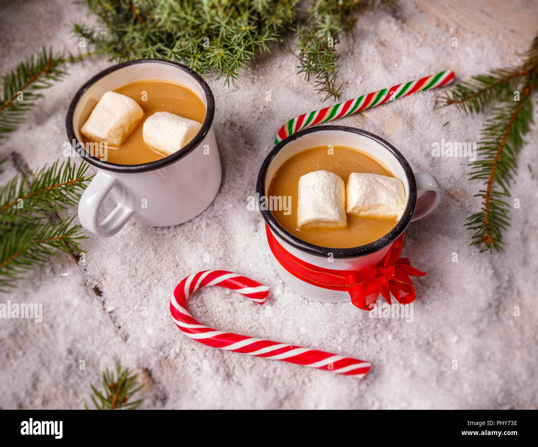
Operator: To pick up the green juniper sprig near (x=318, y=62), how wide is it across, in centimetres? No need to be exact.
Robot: Something like 3 cm.
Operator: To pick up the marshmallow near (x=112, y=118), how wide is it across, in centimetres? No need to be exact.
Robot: Something like 3 cm.
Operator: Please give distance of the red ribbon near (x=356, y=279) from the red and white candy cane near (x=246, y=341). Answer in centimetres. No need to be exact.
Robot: Straight line: 7 cm.
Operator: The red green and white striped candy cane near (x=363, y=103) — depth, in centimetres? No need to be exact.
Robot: 41 cm, roughly.
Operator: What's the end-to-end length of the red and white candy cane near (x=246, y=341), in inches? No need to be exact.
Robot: I make the red and white candy cane near (x=246, y=341) about 4 in.
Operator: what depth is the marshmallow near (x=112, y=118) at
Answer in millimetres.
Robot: About 361 mm from the camera.
